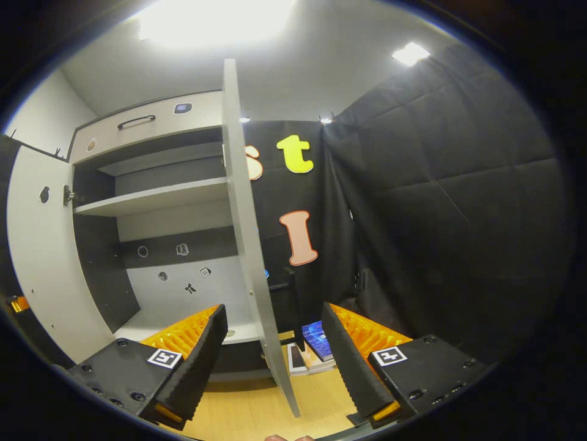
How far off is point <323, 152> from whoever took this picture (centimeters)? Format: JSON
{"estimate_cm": 111.7}
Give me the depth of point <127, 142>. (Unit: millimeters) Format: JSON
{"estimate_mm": 306}
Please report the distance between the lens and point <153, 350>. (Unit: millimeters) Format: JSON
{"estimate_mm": 55}
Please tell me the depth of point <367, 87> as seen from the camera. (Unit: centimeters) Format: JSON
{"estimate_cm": 88.2}
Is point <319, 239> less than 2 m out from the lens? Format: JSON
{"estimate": true}
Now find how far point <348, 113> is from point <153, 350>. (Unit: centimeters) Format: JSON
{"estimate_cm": 120.6}
